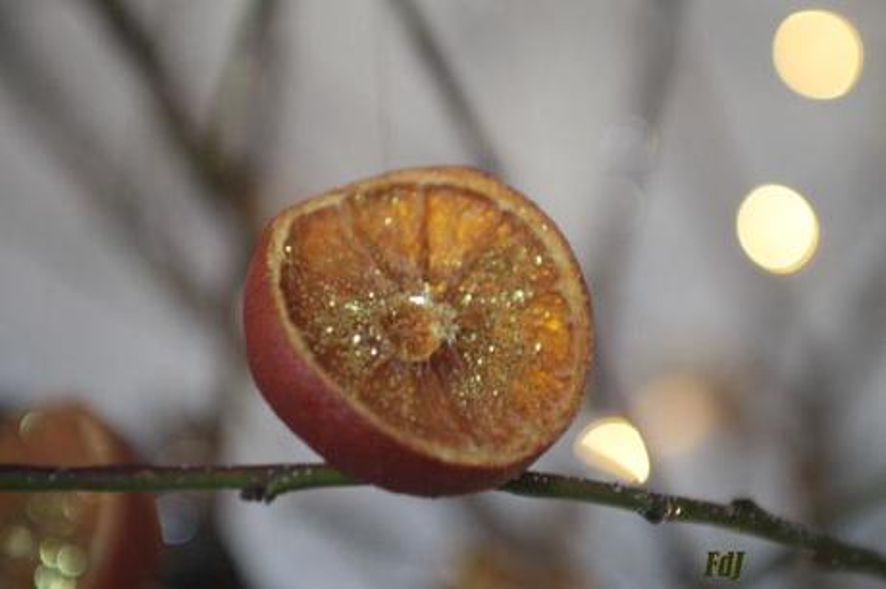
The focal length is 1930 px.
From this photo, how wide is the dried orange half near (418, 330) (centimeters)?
6.2cm

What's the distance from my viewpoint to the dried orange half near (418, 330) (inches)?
Estimated at 13.7in.

